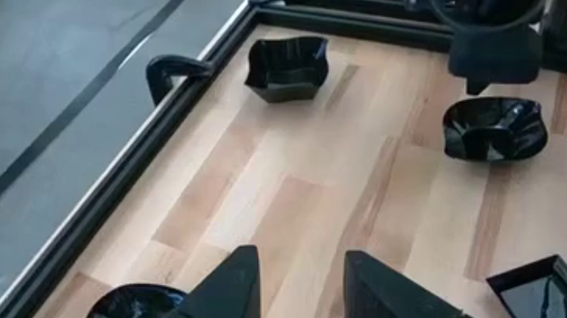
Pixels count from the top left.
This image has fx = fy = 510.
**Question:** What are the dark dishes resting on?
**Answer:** They are resting on a wood-plank surface.

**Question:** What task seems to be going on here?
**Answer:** Picking up or sorting dishes

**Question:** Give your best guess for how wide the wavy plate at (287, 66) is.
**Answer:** 86 millimetres

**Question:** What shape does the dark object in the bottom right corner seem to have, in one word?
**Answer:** Square

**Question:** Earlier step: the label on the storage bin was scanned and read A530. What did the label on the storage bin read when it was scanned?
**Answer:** A530

